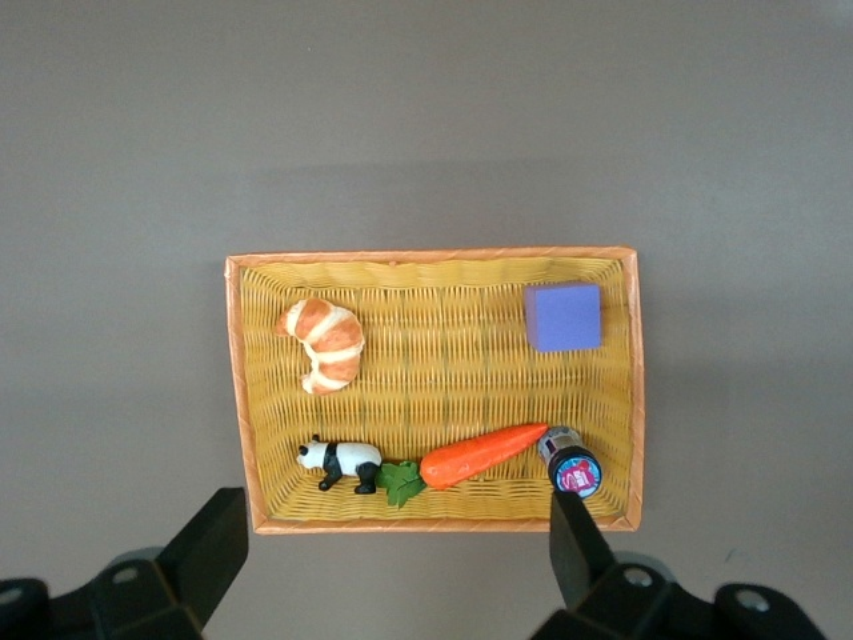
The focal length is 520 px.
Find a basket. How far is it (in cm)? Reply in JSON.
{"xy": [451, 372], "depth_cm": 56.3}
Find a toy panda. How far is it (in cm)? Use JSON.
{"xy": [339, 459], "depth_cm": 54.7}
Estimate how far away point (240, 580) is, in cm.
60.3
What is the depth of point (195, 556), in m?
0.117
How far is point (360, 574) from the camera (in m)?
0.599
